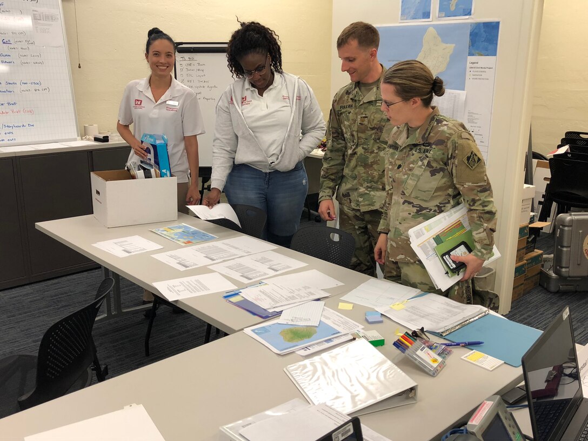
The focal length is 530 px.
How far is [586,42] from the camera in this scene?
5.61m

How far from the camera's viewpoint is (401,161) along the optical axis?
82.9 inches

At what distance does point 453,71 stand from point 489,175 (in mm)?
667

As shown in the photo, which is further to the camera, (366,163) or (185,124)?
(185,124)

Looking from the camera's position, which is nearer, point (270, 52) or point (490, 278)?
point (270, 52)

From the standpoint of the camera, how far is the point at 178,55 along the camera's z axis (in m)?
4.71

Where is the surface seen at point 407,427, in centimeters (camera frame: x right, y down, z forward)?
(27, 49, 125)

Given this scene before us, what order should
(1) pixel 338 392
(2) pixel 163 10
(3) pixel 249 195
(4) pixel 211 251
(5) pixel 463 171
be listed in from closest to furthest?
(1) pixel 338 392 < (5) pixel 463 171 < (4) pixel 211 251 < (3) pixel 249 195 < (2) pixel 163 10

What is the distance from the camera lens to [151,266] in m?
2.26

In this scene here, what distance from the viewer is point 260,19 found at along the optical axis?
220 inches

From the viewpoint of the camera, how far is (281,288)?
6.67ft

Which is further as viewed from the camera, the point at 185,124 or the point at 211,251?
the point at 185,124

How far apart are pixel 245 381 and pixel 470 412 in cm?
58

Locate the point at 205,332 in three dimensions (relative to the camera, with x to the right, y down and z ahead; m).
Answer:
(-0.52, 0.66, 3.15)

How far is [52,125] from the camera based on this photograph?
13.5 feet

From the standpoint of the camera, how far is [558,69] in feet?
19.2

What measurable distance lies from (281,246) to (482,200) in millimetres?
1196

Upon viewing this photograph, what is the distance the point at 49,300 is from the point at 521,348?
3.14m

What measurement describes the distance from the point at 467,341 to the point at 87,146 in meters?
3.31

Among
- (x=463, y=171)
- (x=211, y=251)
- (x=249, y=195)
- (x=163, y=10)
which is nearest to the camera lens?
(x=463, y=171)

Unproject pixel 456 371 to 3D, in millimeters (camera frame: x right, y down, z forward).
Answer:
(455, 423, 1488)

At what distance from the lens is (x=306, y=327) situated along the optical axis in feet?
5.64

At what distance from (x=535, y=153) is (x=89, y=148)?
4538 mm
